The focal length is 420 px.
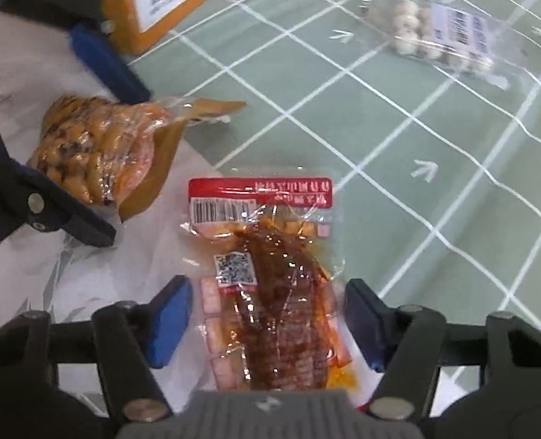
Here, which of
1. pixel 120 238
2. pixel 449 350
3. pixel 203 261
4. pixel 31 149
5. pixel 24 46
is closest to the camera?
pixel 449 350

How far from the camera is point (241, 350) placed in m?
0.13

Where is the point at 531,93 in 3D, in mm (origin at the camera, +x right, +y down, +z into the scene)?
(168, -78, 224)

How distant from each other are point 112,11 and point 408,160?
0.18 m

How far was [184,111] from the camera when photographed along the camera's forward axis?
7.46 inches

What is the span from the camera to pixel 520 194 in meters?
0.19

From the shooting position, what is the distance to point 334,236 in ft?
0.59

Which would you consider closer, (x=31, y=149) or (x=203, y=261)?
(x=203, y=261)

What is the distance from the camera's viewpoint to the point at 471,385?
14.6cm

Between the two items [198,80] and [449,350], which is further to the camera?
[198,80]

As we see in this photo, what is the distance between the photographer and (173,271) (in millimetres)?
171

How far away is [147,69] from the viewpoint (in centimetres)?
22.7

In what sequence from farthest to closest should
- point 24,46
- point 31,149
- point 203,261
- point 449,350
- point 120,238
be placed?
point 24,46 → point 31,149 → point 120,238 → point 203,261 → point 449,350

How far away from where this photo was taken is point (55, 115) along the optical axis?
18.5 cm

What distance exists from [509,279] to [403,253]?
2.13 inches

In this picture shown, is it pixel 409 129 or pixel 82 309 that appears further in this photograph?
pixel 409 129

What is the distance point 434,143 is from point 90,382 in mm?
196

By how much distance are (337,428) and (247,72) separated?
0.21m

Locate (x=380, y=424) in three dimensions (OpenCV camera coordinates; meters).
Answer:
(0.016, 0.030, 0.054)

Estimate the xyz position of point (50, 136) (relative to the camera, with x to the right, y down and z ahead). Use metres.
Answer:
(-0.103, -0.037, 0.175)

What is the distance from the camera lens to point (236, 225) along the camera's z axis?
15.1cm

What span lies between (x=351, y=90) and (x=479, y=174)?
8.2 cm

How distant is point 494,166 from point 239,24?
176mm
